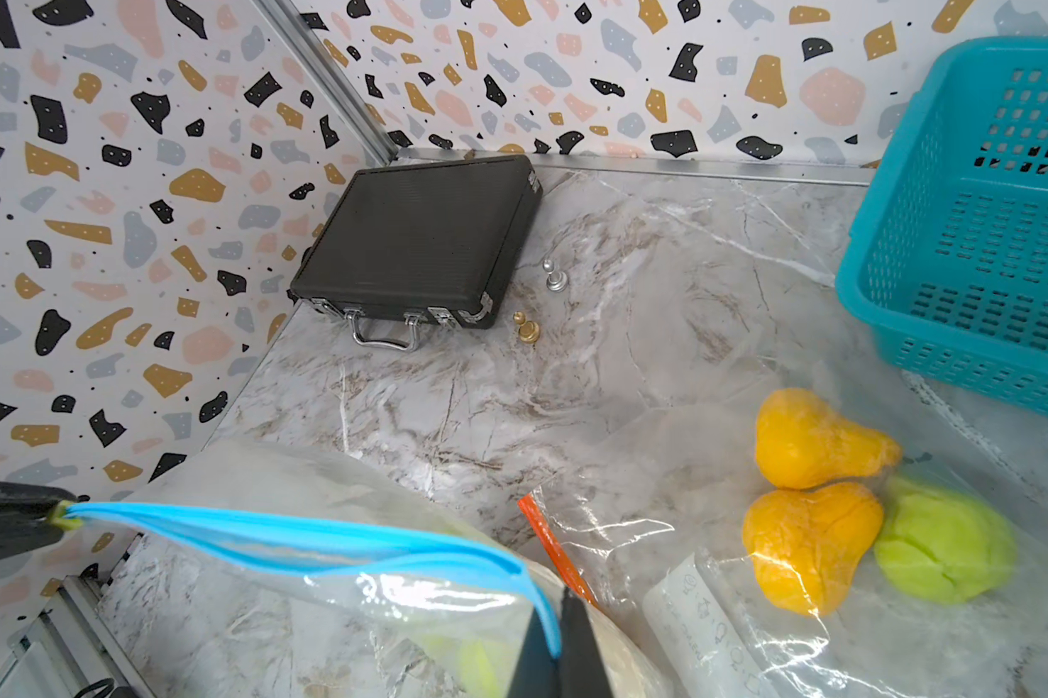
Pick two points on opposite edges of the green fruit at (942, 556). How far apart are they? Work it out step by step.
Real size: about 6.2 cm
Edges: (930, 601), (960, 493)
Size in the image = sqrt((960 - 930)^2 + (601 - 493)^2) = 112 px
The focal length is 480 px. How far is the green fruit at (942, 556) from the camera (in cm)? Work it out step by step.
Depth = focal length * real size / size in the image = 480 * 6.2 / 112 = 26.6 cm
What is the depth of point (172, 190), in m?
0.625
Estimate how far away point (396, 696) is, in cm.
40.2
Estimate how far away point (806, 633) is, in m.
0.327
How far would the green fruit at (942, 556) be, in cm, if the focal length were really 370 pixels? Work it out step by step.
Depth = focal length * real size / size in the image = 370 * 6.2 / 112 = 20.5 cm
